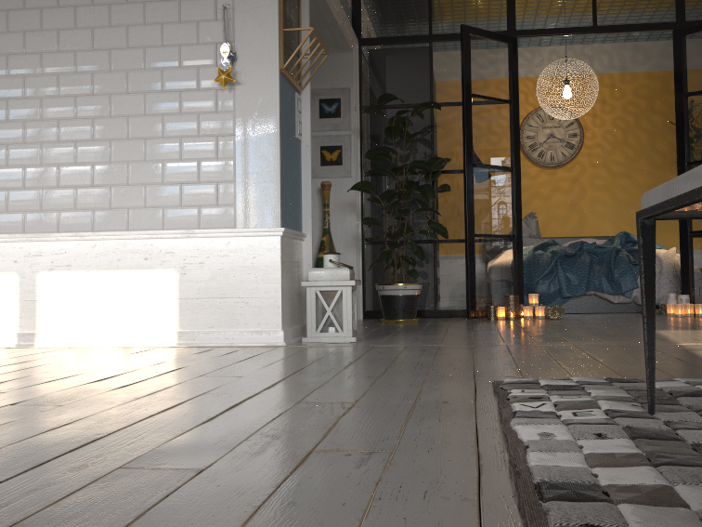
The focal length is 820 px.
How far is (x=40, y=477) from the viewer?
142cm

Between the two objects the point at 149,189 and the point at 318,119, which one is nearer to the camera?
the point at 149,189

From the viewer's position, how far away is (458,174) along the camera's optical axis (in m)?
6.83

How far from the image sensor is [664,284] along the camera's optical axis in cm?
690

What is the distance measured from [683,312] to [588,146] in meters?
3.46

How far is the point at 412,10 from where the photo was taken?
22.7 ft

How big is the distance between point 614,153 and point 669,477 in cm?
851

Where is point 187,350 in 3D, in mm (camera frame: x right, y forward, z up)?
(-785, 3964, -417)

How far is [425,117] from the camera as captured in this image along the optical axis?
688 cm

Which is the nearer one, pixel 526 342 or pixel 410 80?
pixel 526 342

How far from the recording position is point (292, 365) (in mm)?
3171

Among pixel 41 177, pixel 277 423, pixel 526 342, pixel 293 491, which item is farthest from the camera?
pixel 41 177

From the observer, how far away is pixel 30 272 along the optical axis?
4372mm

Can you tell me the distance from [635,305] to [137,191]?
15.1ft

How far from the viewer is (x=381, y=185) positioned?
692 centimetres

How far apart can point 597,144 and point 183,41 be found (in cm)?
620

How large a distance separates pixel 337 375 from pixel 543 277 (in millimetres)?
4615

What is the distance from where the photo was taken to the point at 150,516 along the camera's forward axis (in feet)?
3.82

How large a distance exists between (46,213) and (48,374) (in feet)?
5.12

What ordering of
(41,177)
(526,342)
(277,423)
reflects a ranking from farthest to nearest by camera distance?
(41,177), (526,342), (277,423)

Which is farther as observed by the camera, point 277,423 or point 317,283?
point 317,283

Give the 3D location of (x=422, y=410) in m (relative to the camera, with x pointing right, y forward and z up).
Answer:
(0.18, 2.04, -0.36)

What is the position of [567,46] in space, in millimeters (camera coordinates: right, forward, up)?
(2487, 9318, 2492)
